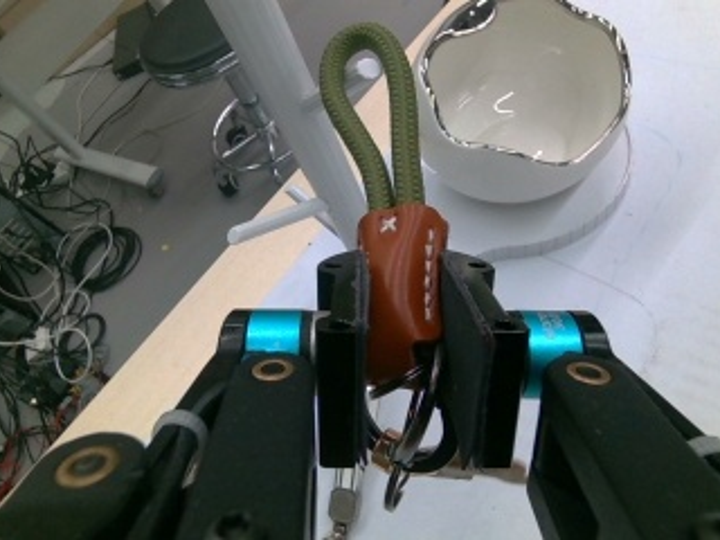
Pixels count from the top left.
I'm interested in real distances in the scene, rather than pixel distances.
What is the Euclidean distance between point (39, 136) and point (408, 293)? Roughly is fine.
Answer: 216cm
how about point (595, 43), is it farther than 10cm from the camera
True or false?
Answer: True
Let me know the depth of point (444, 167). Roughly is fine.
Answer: 30cm
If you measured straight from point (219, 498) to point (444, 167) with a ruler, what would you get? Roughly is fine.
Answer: 28cm
